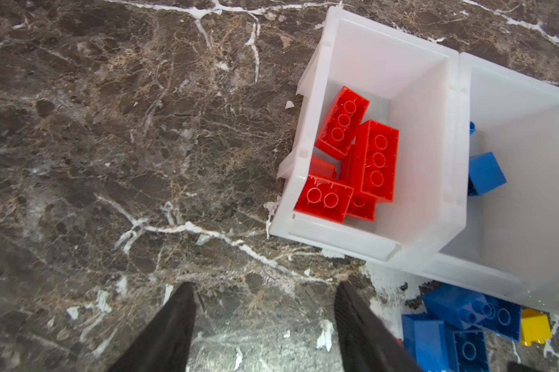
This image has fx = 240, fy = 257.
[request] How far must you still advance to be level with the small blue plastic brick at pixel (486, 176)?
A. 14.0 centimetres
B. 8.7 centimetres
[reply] A
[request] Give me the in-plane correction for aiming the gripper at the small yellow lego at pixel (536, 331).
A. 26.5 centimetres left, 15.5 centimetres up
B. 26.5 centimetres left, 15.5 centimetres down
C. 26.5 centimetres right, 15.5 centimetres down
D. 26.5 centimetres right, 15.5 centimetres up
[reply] C
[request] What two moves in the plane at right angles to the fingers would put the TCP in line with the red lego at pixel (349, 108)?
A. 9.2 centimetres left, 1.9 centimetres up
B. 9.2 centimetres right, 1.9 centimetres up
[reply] B
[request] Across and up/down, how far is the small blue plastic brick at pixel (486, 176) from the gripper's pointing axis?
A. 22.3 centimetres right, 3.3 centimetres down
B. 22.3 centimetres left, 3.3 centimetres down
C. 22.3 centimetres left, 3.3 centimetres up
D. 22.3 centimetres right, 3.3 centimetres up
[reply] A
